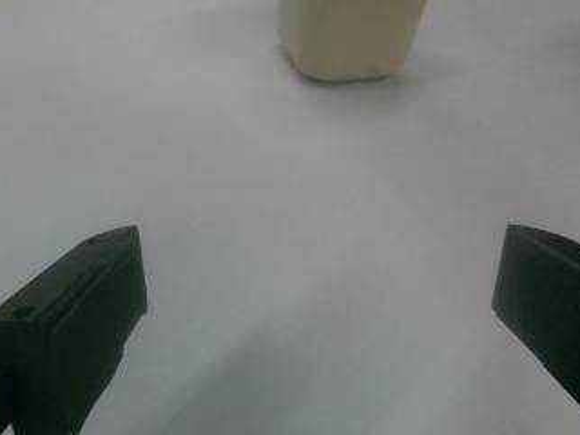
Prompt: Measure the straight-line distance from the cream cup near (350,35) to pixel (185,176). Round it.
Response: roughly 14 cm

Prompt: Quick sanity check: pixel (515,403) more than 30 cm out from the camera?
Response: no

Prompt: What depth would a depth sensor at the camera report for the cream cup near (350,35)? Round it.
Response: roughly 24 cm

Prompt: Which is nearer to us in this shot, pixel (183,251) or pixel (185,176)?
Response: pixel (183,251)

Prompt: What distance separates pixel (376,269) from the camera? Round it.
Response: roughly 17 cm

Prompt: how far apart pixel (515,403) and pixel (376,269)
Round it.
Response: roughly 7 cm

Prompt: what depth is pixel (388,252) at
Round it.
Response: roughly 18 cm

